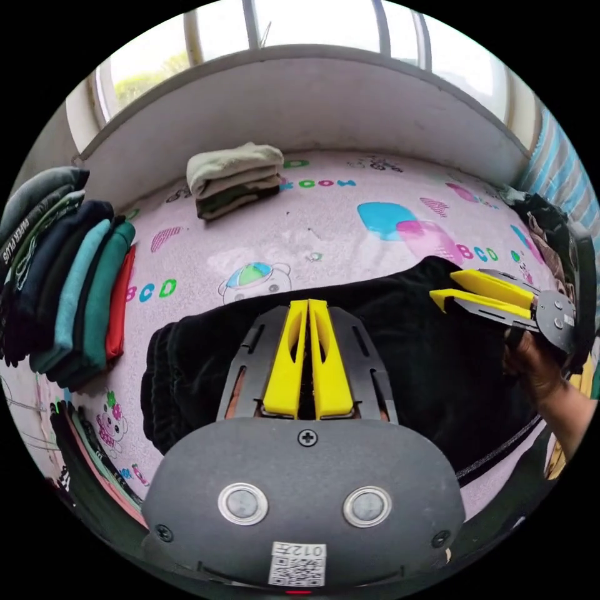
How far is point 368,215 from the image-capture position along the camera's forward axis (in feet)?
1.05

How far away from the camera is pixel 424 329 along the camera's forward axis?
19.0 centimetres

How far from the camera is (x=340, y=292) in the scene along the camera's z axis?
219mm

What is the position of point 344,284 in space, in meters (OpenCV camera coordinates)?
(0.053, -0.025, 0.226)

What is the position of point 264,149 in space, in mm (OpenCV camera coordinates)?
(-85, -335, 288)

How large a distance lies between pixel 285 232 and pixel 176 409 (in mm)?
302

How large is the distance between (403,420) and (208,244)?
40.8 centimetres

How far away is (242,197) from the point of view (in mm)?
342

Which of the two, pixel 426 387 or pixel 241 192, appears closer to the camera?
pixel 426 387

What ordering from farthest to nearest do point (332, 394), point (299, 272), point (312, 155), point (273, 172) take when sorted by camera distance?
1. point (312, 155)
2. point (273, 172)
3. point (299, 272)
4. point (332, 394)

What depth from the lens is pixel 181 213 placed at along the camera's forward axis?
38.9cm

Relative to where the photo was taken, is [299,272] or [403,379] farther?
[299,272]

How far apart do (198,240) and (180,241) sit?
0.186ft

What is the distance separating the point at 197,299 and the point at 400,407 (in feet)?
1.00

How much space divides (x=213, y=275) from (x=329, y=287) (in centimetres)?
18.9

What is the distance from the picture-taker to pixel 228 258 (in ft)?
0.93

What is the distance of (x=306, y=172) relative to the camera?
0.43m

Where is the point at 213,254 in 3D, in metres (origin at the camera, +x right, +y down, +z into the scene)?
(-0.164, -0.091, 0.291)

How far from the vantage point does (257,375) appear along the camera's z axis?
72 mm

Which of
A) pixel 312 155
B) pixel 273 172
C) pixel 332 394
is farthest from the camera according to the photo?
pixel 312 155

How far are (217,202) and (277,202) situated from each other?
133mm

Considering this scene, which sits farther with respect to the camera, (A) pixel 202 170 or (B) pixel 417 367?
(A) pixel 202 170

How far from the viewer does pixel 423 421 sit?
0.449 feet
